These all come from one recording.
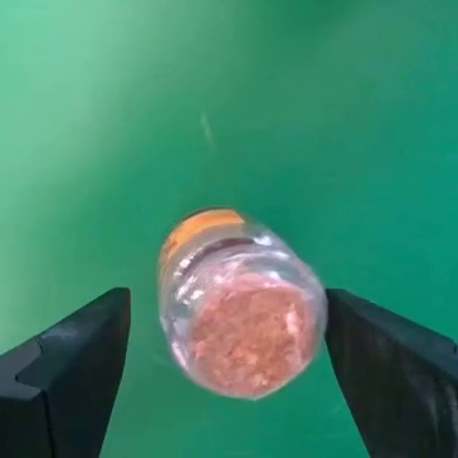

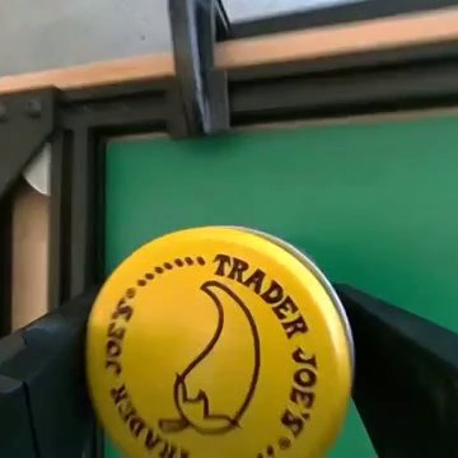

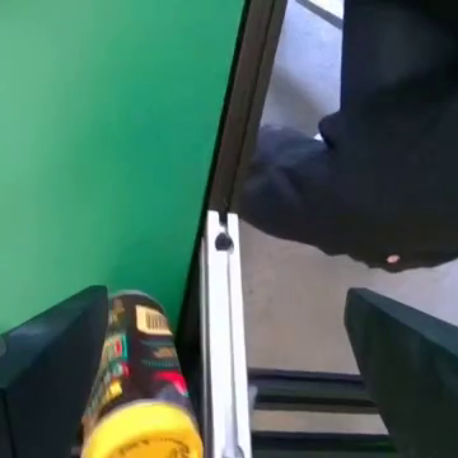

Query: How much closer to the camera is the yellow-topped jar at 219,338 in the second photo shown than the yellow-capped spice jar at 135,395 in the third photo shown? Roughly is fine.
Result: 4 inches.
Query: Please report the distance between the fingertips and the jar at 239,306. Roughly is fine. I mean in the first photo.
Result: ~1 inch.
